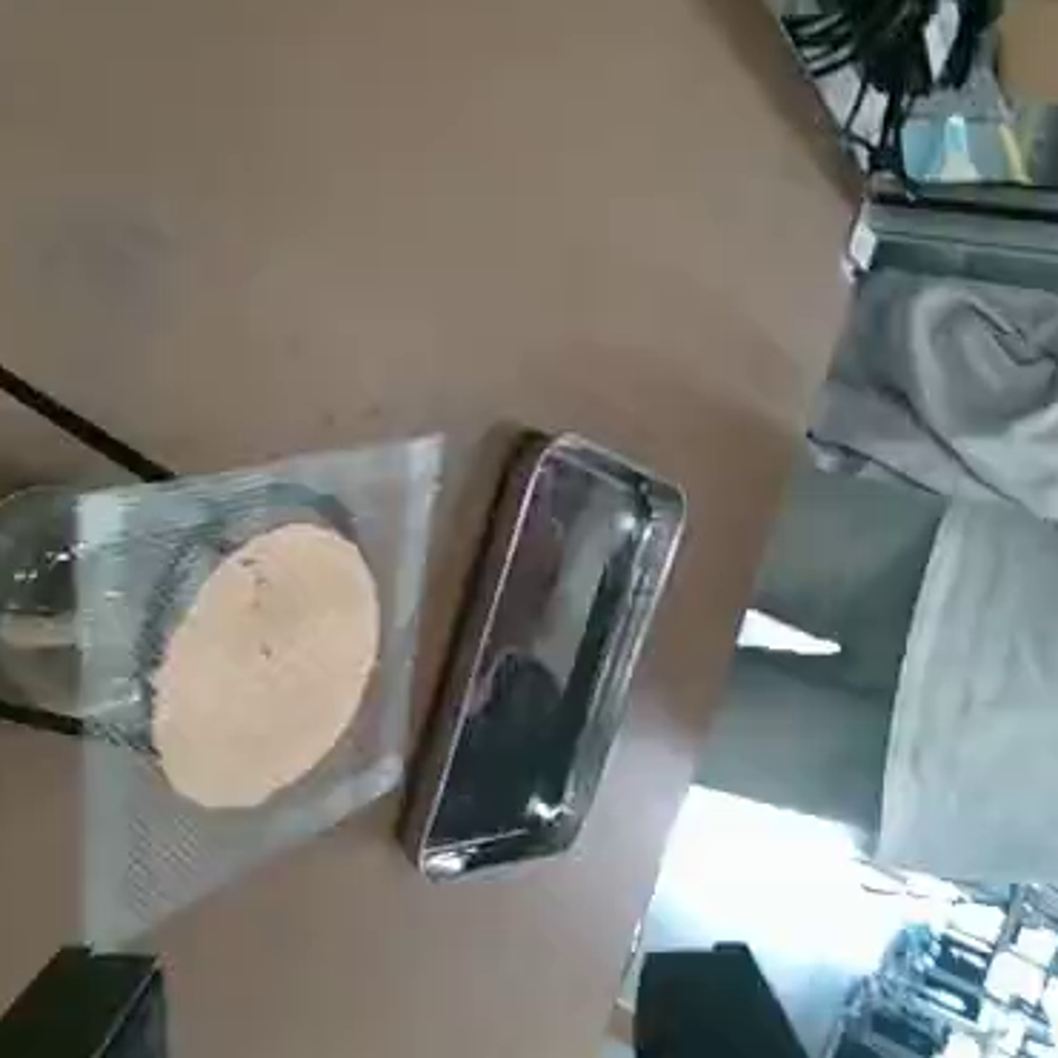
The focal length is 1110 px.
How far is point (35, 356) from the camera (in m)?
0.358
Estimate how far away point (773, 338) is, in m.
0.835
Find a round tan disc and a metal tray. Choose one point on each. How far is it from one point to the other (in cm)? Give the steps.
Round tan disc: at (273, 650), depth: about 30.0 cm
Metal tray: at (524, 722), depth: about 69.7 cm
Gap in the image plane: about 10.1 cm
Depth gap = 69.7 - 30.0 = 39.7 cm
Straight-line distance = sqrt(gap in the image plane^2 + depth gap^2) = sqrt(10.1^2 + 39.7^2) = 41.0 cm
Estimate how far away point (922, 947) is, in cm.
637.1
